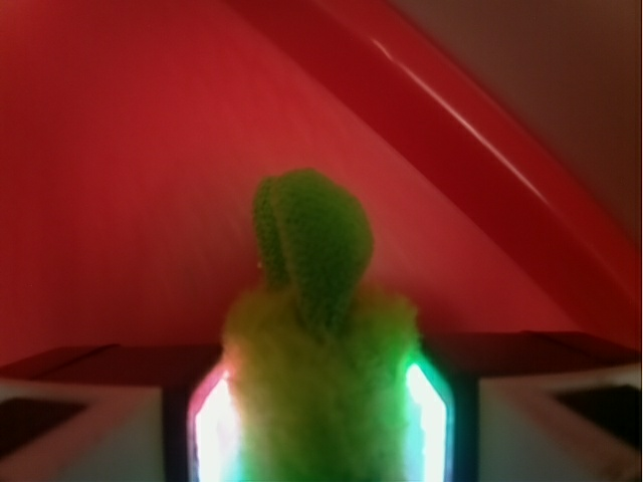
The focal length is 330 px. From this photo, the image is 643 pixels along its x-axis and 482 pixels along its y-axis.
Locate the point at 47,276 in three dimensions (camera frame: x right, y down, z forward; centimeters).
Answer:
(-7.5, 0.9, 9.1)

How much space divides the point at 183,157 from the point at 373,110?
58 millimetres

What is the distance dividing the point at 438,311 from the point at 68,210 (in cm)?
11.2

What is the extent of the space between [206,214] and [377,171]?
0.052 m

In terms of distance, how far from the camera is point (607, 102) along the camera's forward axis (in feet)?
0.348

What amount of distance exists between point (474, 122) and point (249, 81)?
7.1cm

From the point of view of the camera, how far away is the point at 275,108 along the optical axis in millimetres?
98

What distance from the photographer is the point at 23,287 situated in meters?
0.090

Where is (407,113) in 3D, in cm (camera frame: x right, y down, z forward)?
(3.1, -4.0, 10.0)

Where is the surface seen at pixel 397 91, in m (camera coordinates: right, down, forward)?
(0.028, -0.047, 0.100)

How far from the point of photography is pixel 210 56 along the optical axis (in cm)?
9.8

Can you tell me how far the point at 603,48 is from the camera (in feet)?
0.352

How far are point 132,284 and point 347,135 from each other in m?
0.076

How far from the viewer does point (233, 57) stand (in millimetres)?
98

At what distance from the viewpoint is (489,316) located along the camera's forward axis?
9.8 cm

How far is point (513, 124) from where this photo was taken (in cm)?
10.2

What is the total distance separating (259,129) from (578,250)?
10.8 cm

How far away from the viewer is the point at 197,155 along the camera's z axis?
3.77 inches
